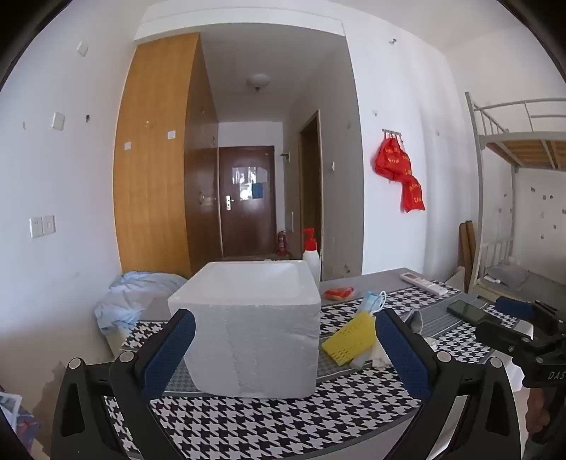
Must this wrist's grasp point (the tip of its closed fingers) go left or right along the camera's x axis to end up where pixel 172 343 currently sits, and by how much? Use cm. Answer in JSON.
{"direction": "left", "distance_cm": 5.0}

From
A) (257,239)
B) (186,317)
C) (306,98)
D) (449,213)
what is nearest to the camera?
(186,317)

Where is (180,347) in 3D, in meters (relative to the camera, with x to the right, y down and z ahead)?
(-0.049, 0.048, 0.087)

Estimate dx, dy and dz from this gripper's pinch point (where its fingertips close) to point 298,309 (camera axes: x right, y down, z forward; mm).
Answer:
(15, 32, 93)

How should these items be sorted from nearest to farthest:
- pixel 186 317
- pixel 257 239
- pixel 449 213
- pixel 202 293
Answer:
pixel 186 317 → pixel 202 293 → pixel 449 213 → pixel 257 239

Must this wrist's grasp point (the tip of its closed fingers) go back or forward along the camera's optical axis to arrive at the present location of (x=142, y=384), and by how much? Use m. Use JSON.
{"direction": "back", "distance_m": 0.076}

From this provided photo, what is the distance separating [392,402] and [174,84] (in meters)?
1.938

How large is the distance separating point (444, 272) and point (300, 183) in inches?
86.30

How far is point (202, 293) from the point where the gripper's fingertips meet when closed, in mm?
175

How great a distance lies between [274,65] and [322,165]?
4.313 ft

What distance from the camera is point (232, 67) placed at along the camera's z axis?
5.748 ft

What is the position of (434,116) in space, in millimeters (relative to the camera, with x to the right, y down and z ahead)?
(1497, -1299, 1506)

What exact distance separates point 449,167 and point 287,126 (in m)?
2.706

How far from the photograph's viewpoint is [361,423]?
19.9 centimetres

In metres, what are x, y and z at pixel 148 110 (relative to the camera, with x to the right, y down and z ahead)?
(-0.996, -0.994, 1.126)

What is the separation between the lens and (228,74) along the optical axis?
1895 millimetres

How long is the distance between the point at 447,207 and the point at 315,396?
224.9 cm

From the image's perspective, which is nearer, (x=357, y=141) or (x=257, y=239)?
(x=357, y=141)

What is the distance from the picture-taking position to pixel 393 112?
1.412 m

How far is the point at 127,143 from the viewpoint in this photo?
1.145 m

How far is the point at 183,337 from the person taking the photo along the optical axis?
9.2cm

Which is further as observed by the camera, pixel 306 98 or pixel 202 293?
pixel 306 98

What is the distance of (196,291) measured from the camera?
0.868 ft

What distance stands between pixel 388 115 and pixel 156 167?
1.824 m

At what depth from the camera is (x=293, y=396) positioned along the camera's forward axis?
25.4cm

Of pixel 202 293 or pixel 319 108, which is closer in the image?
pixel 202 293

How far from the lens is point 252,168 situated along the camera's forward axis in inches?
148.79
